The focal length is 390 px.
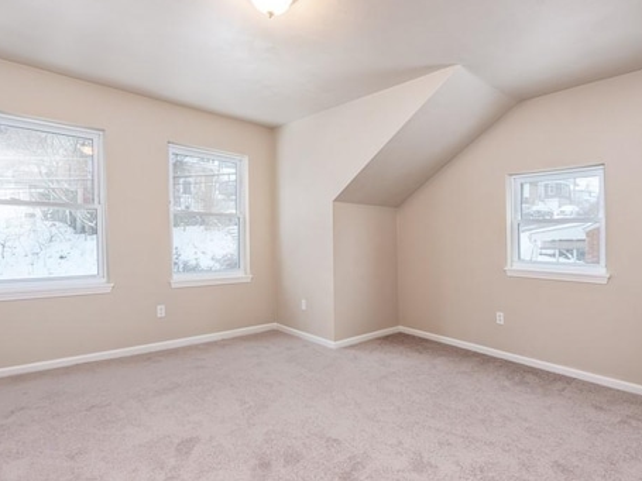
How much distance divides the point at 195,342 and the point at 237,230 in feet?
4.52

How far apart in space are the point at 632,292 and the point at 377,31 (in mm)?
2673

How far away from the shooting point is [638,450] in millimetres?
2009

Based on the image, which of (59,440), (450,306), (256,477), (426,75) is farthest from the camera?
(450,306)

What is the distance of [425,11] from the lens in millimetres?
2407

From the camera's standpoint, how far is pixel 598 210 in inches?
124

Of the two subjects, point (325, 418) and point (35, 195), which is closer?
point (325, 418)

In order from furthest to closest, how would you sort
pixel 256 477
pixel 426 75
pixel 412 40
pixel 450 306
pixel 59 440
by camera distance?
pixel 450 306 > pixel 426 75 > pixel 412 40 > pixel 59 440 > pixel 256 477

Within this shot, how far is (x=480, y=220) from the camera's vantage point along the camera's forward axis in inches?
152

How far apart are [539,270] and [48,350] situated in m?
4.40

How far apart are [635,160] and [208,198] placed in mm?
3985

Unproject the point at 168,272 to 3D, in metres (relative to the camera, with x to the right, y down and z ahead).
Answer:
(-1.58, 0.35, 4.15)

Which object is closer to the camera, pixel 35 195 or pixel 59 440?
pixel 59 440

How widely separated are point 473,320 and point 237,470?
9.39ft

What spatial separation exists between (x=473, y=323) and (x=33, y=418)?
3.71 meters

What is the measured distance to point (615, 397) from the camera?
2728 millimetres

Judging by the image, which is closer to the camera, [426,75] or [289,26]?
[289,26]

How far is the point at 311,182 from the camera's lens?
443 centimetres

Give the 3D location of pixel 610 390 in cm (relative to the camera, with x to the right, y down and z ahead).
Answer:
(223, 115, 287)

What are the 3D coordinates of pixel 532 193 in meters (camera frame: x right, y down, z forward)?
(1.98, -0.43, 3.61)

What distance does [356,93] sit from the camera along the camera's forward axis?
12.4 ft

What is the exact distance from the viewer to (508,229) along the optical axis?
3.66 m

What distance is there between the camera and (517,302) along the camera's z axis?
3587 millimetres
